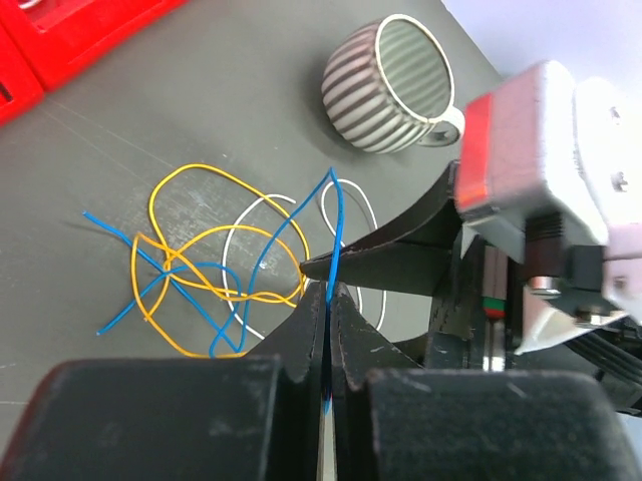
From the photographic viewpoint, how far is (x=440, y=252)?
181 millimetres

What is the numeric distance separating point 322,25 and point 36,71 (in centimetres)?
24.4

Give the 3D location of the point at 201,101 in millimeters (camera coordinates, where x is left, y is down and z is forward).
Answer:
(88, -98, 274)

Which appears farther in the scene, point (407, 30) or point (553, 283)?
point (407, 30)

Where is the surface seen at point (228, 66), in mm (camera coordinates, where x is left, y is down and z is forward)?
(73, -130, 291)

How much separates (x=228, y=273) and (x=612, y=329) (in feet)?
0.693

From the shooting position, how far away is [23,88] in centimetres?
18.4

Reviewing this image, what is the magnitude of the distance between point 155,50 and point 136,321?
7.02 inches

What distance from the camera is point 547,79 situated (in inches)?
3.44

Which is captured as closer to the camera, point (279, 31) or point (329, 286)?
point (329, 286)

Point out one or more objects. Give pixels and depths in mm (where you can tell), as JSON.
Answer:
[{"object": "cables", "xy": [216, 266]}, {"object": "blue cable", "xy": [339, 225]}, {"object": "striped cup", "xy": [396, 85]}, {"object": "tabletop", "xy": [150, 100], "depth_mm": 254}]

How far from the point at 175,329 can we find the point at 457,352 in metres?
0.176

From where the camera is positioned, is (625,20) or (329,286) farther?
(625,20)

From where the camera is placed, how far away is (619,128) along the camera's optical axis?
88 millimetres

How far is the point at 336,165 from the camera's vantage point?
13.21 inches

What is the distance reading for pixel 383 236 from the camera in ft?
0.626

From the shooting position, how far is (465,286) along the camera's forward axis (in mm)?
148

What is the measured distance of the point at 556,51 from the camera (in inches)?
20.87
